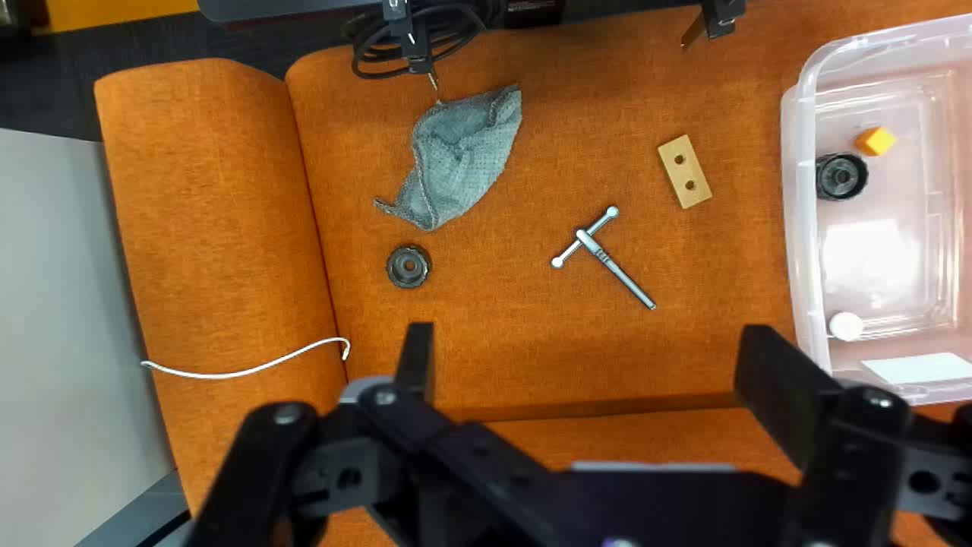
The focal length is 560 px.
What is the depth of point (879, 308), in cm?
71.2
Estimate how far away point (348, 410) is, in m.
0.116
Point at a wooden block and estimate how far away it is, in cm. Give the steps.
Pixel: (680, 160)
Edge pixels: (672, 141), (698, 203)
Span in the image = √((698 - 672)² + (203 - 141)²) = 67 px
Real span ≈ 8.7 cm
Depth = focal length × real span / span in the image = 560 × 8.7 / 67 = 72.7 cm
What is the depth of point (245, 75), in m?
0.699
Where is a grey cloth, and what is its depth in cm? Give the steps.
Pixel: (464, 134)
Edge pixels: (417, 225), (489, 91)
Span in the image = √((489 - 417)² + (225 - 91)²) = 152 px
Real span ≈ 20.5 cm
Depth = focal length × real span / span in the image = 560 × 20.5 / 152 = 75.5 cm
